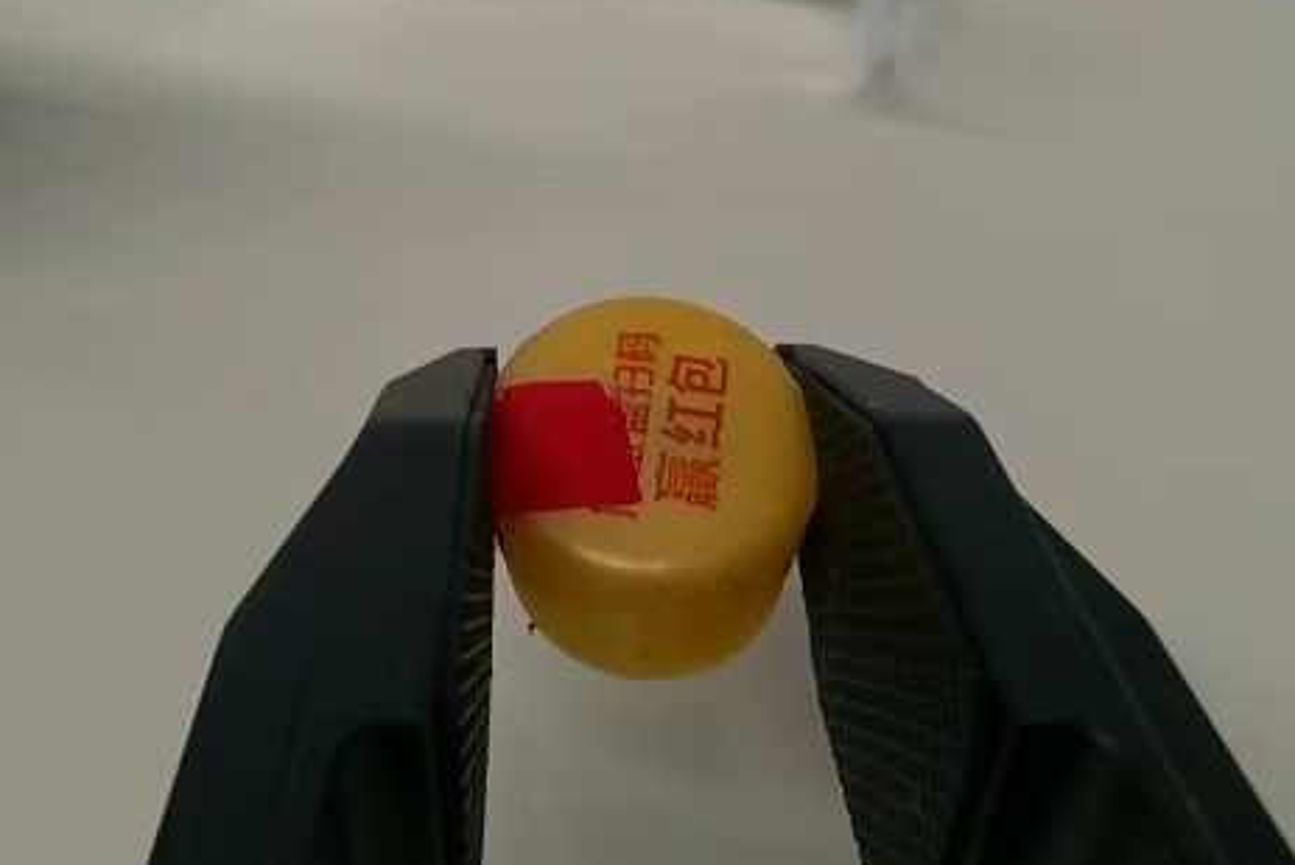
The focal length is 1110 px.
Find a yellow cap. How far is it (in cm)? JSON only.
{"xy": [653, 555], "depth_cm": 7.9}
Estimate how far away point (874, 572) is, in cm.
7.4
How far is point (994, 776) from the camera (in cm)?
6.0
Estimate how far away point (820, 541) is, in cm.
8.6
